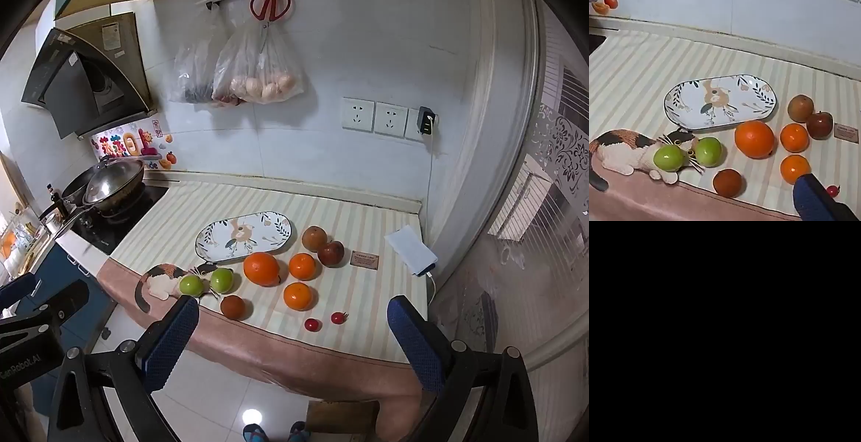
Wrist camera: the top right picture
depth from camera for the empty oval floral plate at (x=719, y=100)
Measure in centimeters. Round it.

66

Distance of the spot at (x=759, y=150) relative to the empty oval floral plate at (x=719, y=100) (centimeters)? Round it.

19

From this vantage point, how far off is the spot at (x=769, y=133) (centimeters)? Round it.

54

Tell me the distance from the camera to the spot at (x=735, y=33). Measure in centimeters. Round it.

80

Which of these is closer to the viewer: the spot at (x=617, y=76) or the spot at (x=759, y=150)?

spot at (x=759, y=150)

